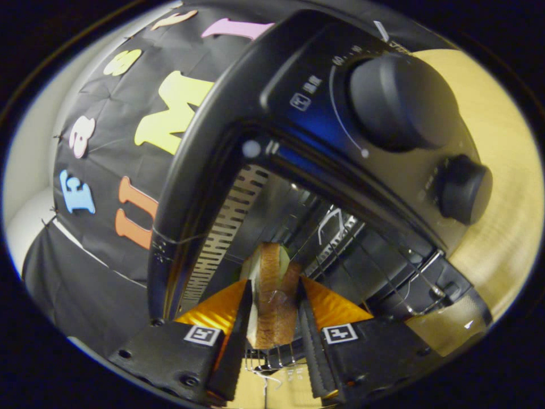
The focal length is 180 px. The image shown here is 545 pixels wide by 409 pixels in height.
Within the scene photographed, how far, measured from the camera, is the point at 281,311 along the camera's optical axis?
99mm

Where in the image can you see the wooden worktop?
[503, 170]

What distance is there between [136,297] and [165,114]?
37.48 inches

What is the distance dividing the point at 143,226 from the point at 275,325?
703 mm

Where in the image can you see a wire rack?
(361, 250)

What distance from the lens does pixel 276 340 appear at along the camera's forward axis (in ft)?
0.278

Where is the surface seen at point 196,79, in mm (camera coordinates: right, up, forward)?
(-267, 496, 440)

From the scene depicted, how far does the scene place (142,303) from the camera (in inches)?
23.80

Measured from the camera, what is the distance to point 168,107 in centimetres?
47.0

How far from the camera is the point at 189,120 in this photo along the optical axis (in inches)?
19.24

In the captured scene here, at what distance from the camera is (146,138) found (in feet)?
1.622

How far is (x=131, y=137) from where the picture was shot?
487mm

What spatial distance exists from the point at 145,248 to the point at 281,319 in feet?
2.429

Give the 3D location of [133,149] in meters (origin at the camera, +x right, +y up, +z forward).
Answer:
(-0.521, 0.236, 0.500)

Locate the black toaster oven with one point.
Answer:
[225,130]

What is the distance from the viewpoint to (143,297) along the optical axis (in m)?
0.628
